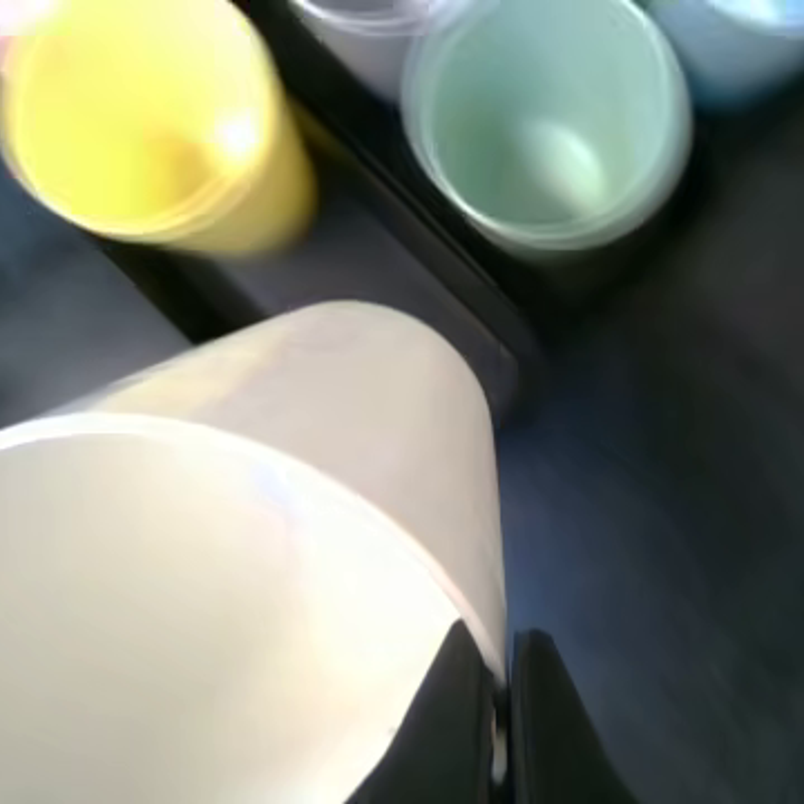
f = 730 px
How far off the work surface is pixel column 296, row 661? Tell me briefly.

It's 16.6 centimetres up.

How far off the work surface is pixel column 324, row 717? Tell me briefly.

It's 17.4 centimetres up.

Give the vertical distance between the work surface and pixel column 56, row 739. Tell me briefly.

Its height is 19.1 centimetres.

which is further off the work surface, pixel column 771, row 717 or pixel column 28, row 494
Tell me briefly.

Pixel column 28, row 494 is higher.

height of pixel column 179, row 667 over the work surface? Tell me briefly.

Its height is 17.3 centimetres.

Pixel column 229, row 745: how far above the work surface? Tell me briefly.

Its height is 17.8 centimetres.

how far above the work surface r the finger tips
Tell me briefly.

The tips are 19.0 centimetres up.

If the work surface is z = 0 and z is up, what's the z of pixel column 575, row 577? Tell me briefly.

It's 0.0 centimetres up.

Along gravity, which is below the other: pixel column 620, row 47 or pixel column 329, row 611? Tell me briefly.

It's pixel column 620, row 47.

